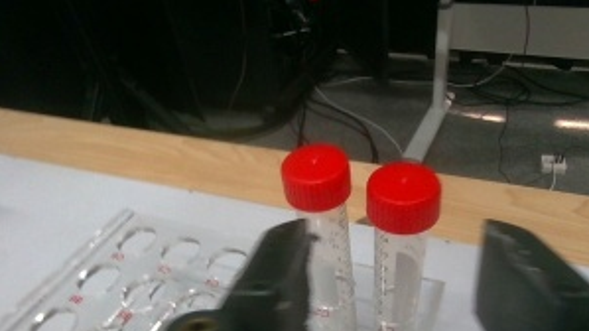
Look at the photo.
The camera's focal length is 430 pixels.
The span of the bright red cap @ x=316, y=166 from edge to edge is 2 cm.
